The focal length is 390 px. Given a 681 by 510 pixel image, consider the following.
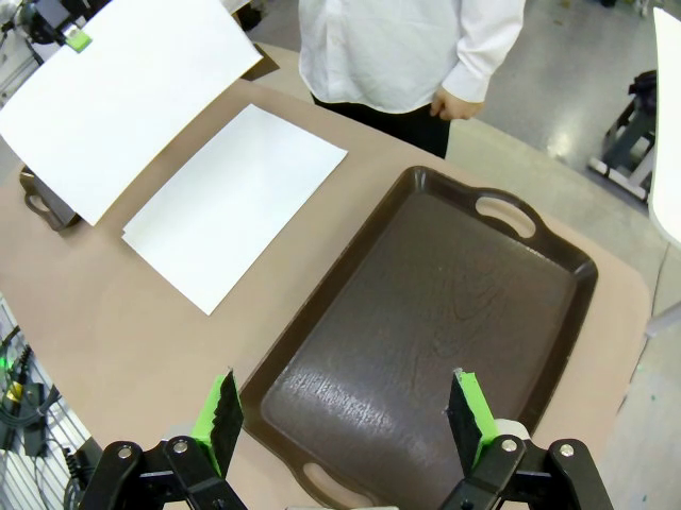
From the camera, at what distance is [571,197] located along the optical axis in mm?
1268

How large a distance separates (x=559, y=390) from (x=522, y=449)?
340 millimetres

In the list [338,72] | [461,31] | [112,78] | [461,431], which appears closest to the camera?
[461,431]

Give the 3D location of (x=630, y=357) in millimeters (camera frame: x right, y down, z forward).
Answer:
(347, 105, 346)

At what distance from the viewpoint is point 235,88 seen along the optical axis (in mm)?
667

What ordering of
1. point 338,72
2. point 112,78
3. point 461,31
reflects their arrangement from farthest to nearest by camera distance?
point 338,72 > point 461,31 > point 112,78

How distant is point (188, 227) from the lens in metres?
0.554

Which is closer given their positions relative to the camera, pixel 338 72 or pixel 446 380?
pixel 446 380

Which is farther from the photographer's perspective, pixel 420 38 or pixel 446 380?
pixel 420 38

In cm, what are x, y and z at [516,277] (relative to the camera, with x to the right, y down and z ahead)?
(21.0, 1.2, 40.7)

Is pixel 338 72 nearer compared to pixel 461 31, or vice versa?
pixel 461 31

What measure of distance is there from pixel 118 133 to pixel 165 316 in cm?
25.4

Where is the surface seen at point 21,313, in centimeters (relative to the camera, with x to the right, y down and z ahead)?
(-60.5, 9.2, 58.3)

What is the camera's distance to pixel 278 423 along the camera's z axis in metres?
0.412

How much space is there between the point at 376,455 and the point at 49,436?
532 millimetres

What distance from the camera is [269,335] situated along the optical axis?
457 mm

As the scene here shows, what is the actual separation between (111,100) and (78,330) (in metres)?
0.372

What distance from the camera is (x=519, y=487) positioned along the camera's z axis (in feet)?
0.279

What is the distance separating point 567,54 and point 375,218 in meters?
1.930

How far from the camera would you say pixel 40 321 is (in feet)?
1.855

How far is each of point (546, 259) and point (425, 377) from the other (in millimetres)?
200

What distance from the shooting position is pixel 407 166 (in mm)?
507

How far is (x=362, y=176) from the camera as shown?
1.688 ft
